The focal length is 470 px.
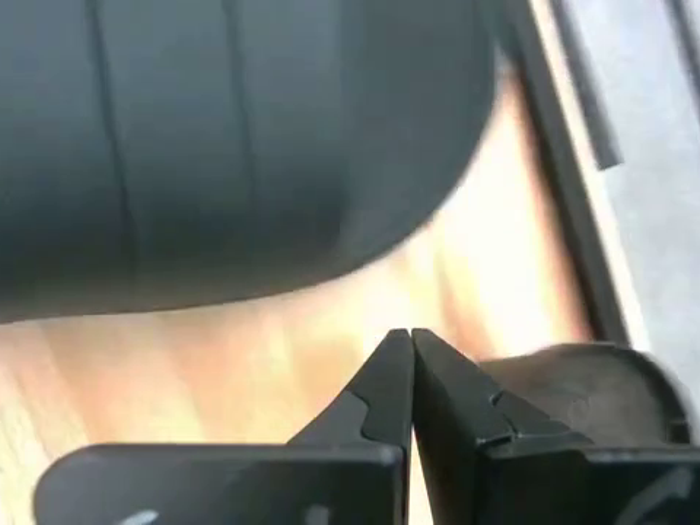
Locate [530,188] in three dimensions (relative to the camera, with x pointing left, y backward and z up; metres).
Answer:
(-0.128, -0.334, 0.052)

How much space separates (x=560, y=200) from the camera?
1.114 ft

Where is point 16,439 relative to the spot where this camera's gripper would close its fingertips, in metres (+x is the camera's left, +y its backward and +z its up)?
(0.097, -0.011, -0.025)

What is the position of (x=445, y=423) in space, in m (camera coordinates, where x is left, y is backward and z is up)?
(-0.015, -0.074, -0.025)

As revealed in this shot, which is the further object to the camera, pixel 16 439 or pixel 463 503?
pixel 16 439

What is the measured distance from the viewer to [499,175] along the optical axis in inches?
12.91

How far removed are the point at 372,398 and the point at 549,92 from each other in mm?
331

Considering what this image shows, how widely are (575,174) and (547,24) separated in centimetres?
11.4

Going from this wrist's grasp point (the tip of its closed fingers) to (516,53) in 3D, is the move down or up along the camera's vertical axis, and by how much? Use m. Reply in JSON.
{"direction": "up", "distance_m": 0.171}

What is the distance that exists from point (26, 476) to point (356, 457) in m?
0.123

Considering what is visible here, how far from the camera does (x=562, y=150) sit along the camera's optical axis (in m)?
0.332

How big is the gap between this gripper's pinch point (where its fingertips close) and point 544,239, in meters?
0.260

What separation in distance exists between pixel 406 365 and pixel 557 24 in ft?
1.205

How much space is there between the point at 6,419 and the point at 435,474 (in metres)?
0.108

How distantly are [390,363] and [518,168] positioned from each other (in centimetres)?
28.5

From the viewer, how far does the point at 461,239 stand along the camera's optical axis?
1.033 feet

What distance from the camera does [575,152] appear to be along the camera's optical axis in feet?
1.091

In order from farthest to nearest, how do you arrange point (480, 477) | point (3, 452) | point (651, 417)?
point (651, 417) > point (3, 452) > point (480, 477)

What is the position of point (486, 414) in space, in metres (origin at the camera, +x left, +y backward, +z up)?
(-0.019, -0.065, -0.021)

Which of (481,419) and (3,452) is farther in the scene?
(3,452)

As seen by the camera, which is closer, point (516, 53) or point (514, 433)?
point (514, 433)

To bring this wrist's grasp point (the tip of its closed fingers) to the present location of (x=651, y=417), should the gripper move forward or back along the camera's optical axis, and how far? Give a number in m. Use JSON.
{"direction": "forward", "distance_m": 0.135}

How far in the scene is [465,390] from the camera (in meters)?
0.073

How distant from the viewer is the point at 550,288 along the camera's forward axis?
33.1cm

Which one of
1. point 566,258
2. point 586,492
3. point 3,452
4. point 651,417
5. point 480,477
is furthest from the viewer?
point 566,258

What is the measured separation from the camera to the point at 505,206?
1.073ft

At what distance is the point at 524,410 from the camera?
2.65 inches
